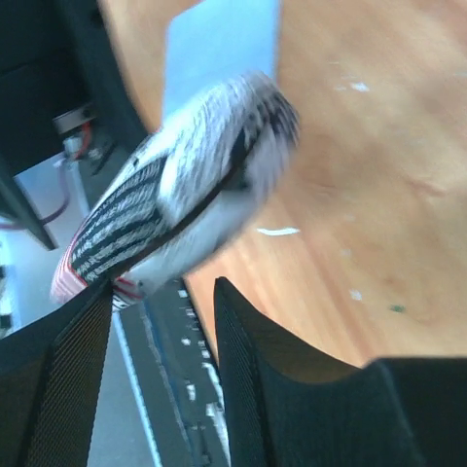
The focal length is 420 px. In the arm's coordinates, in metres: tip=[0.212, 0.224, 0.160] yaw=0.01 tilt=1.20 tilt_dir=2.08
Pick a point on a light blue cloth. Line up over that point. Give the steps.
Light blue cloth: at (224, 33)
Spot straight below the gripper: (162, 286)
Offset right in the image ≈ -0.115 m, after correcting for the viewing angle (in raw pixels, the point is right of the landing spot)
Offset up in the image ≈ 0.203 m
Image right, in the arm's axes = (cos(yaw), sin(yaw)) = (cos(0.01), sin(0.01)) = (1.000, 0.010)
Image up, in the arm's axes = (-sin(yaw), cos(yaw)) = (-0.010, 1.000)
Move = offset right × image right + offset up × image up = -0.115 × (1.000, 0.010) + 0.203 × (-0.010, 1.000) = (-0.117, 0.202) m
Goal = tip + move = (0.212, 0.224) + (-0.117, 0.202) = (0.095, 0.426) m
Distance to move = √((-0.117)² + 0.202²) = 0.233 m
Lined up already (within 0.02 m)? 0.233 ≥ 0.02, so no
